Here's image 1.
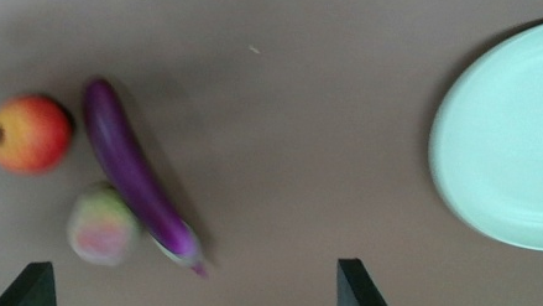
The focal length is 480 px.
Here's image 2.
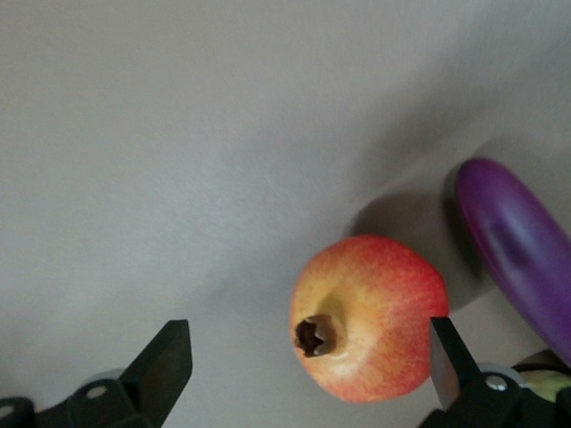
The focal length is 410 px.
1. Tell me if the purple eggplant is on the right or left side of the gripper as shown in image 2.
right
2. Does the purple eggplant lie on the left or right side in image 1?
left
